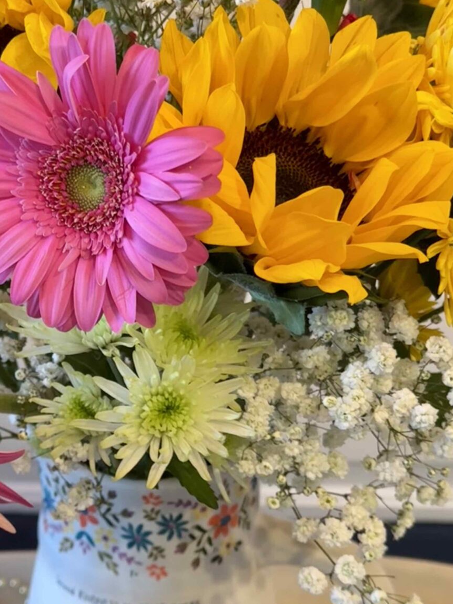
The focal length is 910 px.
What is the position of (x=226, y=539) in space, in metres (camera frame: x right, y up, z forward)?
(0.00, -0.13, 0.51)

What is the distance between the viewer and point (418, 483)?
0.48 metres

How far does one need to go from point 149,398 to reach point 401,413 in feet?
0.35

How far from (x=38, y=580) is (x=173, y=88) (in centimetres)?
34

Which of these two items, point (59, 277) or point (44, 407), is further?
point (44, 407)

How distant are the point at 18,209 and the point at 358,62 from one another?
0.46ft

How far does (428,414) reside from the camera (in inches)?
15.2

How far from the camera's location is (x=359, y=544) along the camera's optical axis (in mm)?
435

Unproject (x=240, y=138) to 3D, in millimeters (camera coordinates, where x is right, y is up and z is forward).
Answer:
(5, 63, 351)

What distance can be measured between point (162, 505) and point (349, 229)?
200 millimetres

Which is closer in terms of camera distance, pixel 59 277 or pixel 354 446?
pixel 59 277

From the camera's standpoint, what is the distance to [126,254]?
0.33 meters

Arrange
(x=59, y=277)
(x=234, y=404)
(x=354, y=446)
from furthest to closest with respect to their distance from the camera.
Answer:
1. (x=354, y=446)
2. (x=234, y=404)
3. (x=59, y=277)

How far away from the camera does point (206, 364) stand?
1.28 feet

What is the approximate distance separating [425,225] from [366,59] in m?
0.07

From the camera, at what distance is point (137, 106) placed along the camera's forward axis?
1.04 ft

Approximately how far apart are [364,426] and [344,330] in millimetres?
50

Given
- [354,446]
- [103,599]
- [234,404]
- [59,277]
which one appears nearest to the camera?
[59,277]

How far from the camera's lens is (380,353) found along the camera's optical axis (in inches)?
14.9

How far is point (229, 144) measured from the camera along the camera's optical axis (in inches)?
13.7

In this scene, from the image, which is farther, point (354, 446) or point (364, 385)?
point (354, 446)

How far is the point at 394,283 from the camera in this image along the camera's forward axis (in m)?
0.42

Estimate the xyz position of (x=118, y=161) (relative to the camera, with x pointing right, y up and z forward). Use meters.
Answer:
(-0.04, 0.05, 0.33)
